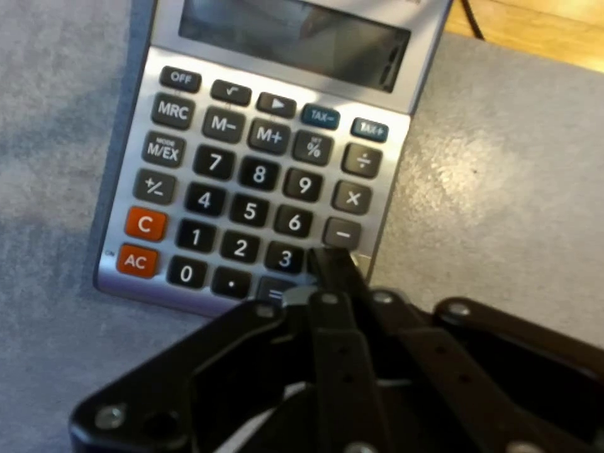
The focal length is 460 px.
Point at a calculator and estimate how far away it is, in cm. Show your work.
Position in the image: (243, 165)
Edges: (132, 109), (396, 176)
Size in the image = √((396 - 132)² + (176 - 109)²) = 272 px
Actual size ≈ 10.2 cm
Depth = focal length · actual size / size in the image = 460 · 10.2 / 272 = 17.2 cm
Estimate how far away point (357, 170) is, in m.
0.173
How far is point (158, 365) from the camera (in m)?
0.099
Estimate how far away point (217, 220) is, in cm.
17.3
